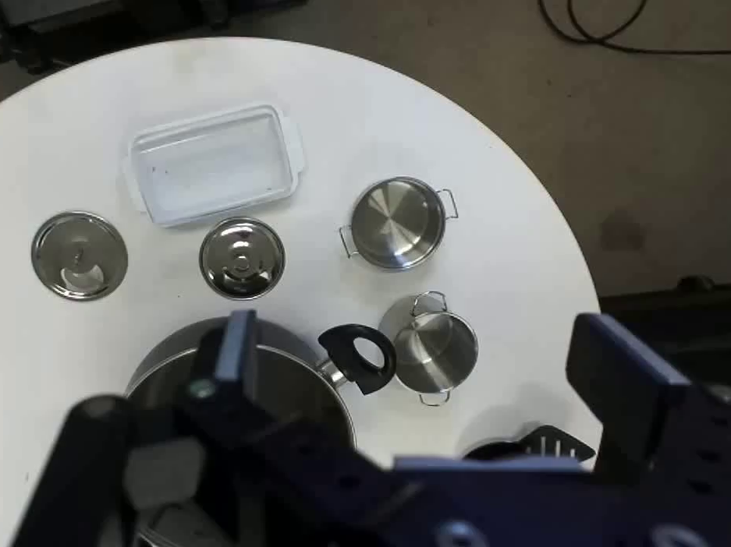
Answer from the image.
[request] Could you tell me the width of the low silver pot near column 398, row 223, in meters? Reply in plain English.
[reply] A grasp on the low silver pot near column 398, row 223 requires a jaw opening of about 0.097 m.
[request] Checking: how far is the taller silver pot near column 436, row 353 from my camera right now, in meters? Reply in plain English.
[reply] The distance between the lens and the taller silver pot near column 436, row 353 is 0.620 m.
